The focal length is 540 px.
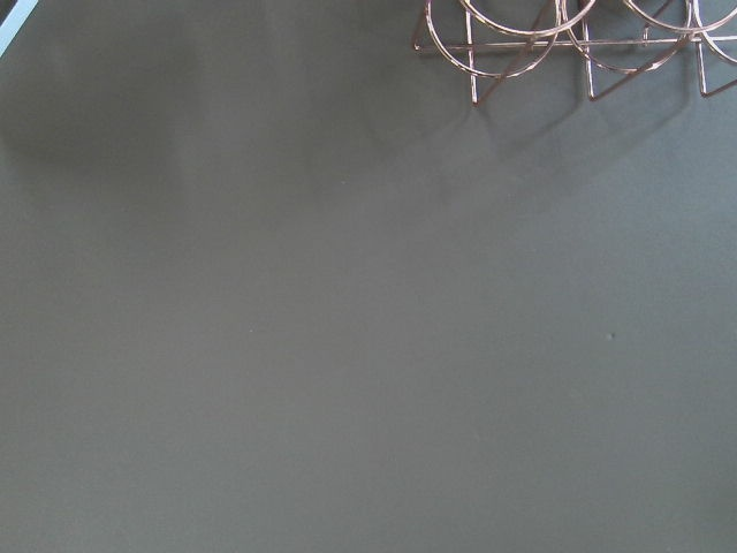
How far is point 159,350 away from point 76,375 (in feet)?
0.194

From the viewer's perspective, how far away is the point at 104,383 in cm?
37.5

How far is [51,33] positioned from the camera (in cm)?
37.1

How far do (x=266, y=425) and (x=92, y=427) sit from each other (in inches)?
4.75

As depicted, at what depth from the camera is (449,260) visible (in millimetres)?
393

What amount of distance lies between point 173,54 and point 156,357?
214 mm

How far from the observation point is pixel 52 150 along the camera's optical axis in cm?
37.2

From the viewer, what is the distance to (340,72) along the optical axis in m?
0.387

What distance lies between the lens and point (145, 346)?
377 mm

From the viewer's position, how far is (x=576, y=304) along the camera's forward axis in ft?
1.314

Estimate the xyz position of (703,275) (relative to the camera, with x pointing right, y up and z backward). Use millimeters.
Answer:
(255, 3, -408)

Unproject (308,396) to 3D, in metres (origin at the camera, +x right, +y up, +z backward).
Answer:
(-0.044, -0.084, -0.386)

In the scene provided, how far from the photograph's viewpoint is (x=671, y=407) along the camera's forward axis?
407 mm

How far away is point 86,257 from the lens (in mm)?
374

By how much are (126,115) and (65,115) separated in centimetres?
4.2

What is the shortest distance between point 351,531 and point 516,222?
256 mm

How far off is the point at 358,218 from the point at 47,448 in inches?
10.68

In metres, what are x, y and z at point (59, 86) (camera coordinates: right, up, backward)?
(-0.216, 0.134, -0.372)
